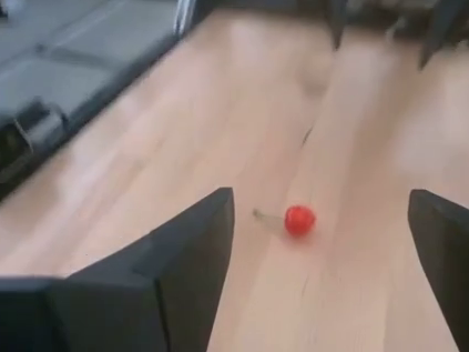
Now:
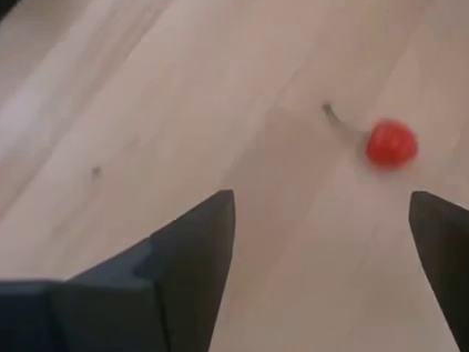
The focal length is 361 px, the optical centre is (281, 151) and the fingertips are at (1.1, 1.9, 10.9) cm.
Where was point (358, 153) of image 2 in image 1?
[281, 235]
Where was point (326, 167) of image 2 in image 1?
[262, 247]
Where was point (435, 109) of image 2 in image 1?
[321, 201]
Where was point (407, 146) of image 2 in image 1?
[309, 217]
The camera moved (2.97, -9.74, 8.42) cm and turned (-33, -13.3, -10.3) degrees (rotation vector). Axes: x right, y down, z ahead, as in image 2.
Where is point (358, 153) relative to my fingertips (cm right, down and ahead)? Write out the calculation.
Match in image 1: (281, 235)
Lens distortion: small
Without the rotation = (281, 235) rotated by (33, 13.3, 10.3) degrees = (374, 27)
Parallax in y = 27 - 153 = -126 px
Pixels from centre = 27 - 151 = -124 px
Depth = (focal length × move down - pixels from centre × move ahead) / parallax = (361 × (-9.74) - (-124) × 8.42) / (-126) = (-3516.14 - (-1044.08)) / (-126) = -2472.06 / (-126) = 19.6 cm
Right of the camera = (x - centre x) × depth / focal length = (358 - 281) × 19.6 / 361 = 4.2 cm
Down from the camera = (y - centre y) × depth / focal length = (153 - 151) × 19.6 / 361 = 0.1 cm
Offset = (right, down, depth) - fingertips = (4.2, 0.1, 19.6) - (1.1, 1.9, 10.9) = (3.1, -1.8, 8.7) cm
Between the fingers? no
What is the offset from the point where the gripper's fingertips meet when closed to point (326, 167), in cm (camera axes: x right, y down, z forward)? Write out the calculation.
Match in image 1: (262, 247)
Lens distortion: small
Without the rotation = (262, 247) rotated by (33, 13.3, 10.3) degrees = (351, 36)
Parallax in y = 36 - 167 = -131 px
Pixels from centre = 36 - 151 = -115 px
Depth = (focal length × move down - pixels from centre × move ahead) / parallax = (361 × (-9.74) - (-115) × 8.42) / (-131) = (-3516.14 - (-968.3)) / (-131) = -2547.84 / (-131) = 19.4 cm
Right of the camera = (x - centre x) × depth / focal length = (326 - 281) × 19.4 / 361 = 2.4 cm
Down from the camera = (y - centre y) × depth / focal length = (167 - 151) × 19.4 / 361 = 0.9 cm
Offset = (right, down, depth) - fingertips = (2.4, 0.9, 19.4) - (1.1, 1.9, 10.9) = (1.3, -1.0, 8.5) cm
Between the fingers? no
